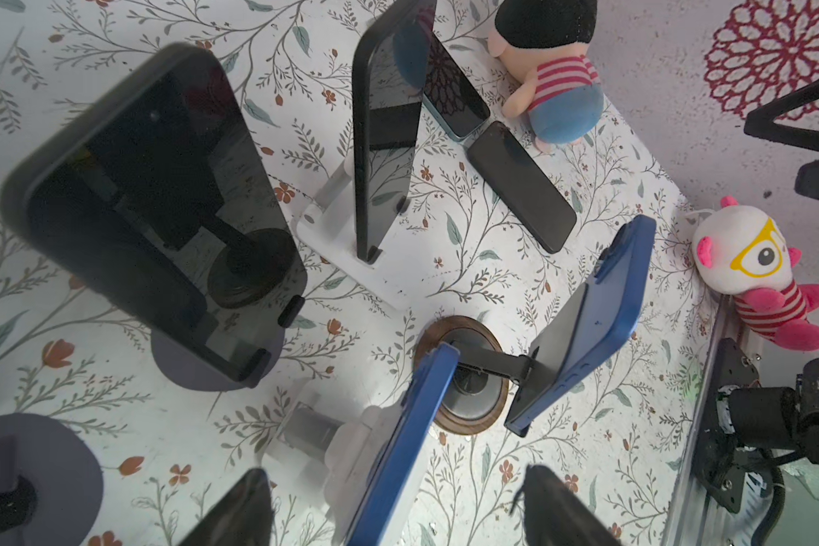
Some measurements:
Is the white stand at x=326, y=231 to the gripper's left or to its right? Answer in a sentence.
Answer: In this image, the white stand at x=326, y=231 sits on the gripper's left.
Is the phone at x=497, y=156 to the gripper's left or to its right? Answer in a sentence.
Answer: In this image, the phone at x=497, y=156 sits on the gripper's right.
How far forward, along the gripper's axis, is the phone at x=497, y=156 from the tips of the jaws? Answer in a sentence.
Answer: Looking down the gripper's axis, the fingertips are behind the phone at x=497, y=156 by 35.5 cm.
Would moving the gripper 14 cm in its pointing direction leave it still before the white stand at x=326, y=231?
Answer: Yep.
